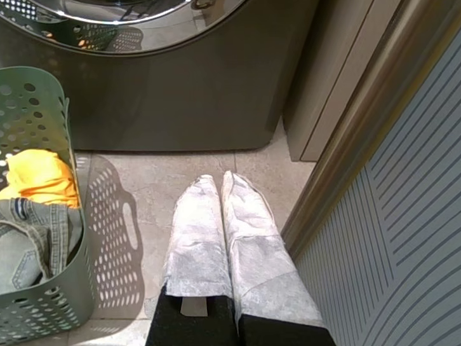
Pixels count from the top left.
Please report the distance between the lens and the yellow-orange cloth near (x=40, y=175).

Depth: 75.7 cm.

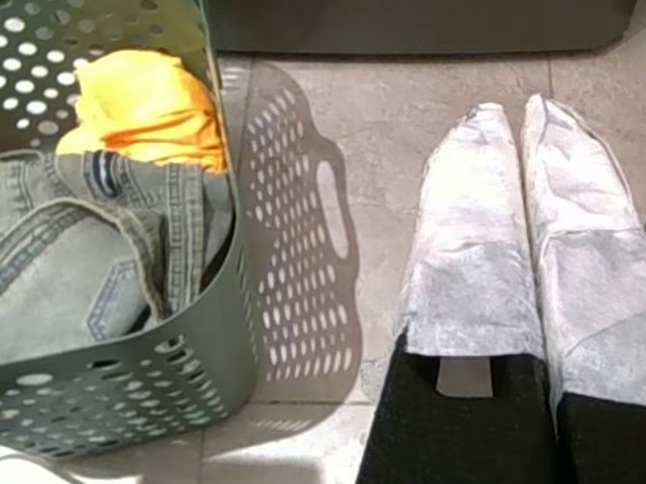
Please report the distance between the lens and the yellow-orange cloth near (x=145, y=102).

Depth: 75.8 cm.

